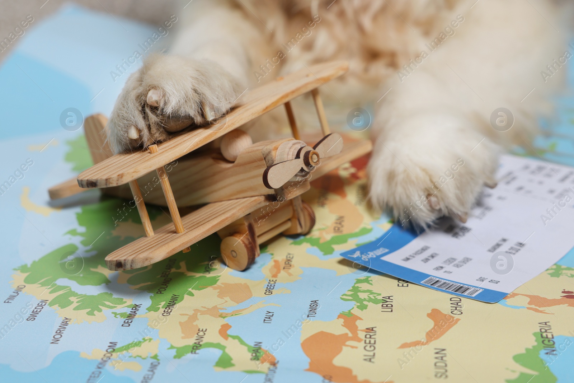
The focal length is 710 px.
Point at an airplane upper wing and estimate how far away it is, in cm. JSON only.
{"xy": [206, 135], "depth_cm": 39.7}
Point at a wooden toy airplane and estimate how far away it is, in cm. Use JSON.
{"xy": [221, 176], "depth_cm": 43.1}
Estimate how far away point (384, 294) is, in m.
0.41
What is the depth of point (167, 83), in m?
0.39
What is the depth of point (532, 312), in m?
0.39
